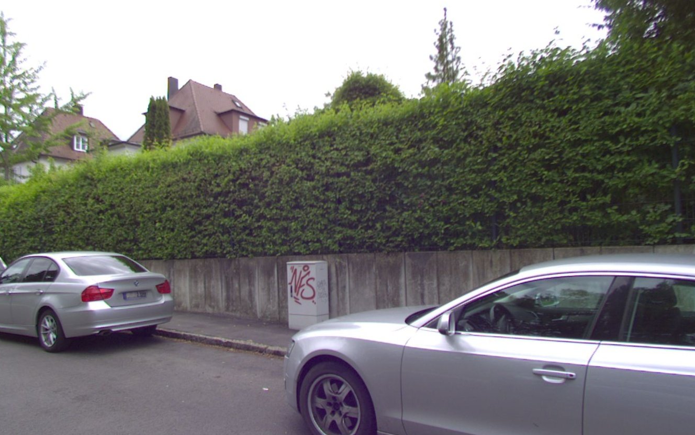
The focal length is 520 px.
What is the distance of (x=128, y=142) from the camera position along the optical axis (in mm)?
37047

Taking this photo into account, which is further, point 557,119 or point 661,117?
point 557,119

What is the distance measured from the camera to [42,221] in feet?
45.2

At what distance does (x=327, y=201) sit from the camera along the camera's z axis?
882cm

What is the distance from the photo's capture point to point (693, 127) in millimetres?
6175

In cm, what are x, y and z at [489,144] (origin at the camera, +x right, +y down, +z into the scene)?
(183, -92, 704)

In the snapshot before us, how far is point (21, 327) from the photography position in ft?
24.1

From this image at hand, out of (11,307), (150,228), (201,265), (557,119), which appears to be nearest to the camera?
(557,119)

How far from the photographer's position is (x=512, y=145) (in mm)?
8098

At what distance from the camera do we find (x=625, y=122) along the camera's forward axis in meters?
6.31

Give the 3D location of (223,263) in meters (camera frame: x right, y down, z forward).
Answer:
(-2.38, 0.85, 9.81)

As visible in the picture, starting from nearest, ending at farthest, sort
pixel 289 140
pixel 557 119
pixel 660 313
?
pixel 660 313 → pixel 557 119 → pixel 289 140

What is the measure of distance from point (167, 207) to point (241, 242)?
2476 millimetres

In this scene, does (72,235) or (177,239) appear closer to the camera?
(177,239)

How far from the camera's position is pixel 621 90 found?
21.3 feet

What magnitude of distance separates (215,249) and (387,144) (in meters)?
4.06

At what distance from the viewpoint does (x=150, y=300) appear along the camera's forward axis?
757 cm

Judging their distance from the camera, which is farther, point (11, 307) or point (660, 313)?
point (11, 307)

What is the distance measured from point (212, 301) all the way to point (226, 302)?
0.40m

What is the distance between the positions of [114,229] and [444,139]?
816 centimetres

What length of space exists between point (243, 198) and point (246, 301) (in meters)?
2.06

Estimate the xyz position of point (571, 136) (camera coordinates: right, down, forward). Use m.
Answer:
(2.61, -0.93, 6.47)

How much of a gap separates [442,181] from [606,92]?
2148 mm
